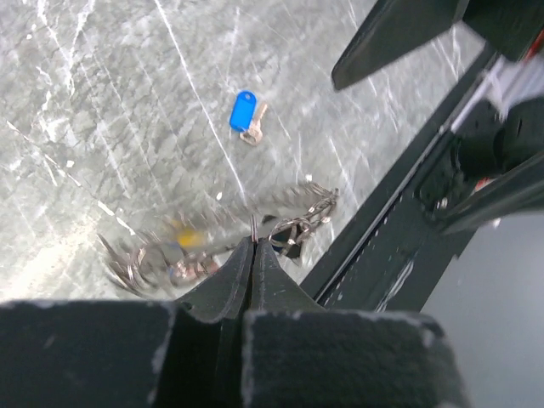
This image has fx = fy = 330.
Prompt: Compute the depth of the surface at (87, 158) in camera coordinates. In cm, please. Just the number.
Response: 31.2

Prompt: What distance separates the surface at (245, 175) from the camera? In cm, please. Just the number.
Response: 36.3

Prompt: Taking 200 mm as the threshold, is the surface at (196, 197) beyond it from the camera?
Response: yes

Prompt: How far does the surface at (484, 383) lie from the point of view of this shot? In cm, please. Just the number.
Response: 45.3

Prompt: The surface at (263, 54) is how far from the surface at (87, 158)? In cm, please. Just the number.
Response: 21.9

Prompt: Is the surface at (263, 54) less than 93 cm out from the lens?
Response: yes

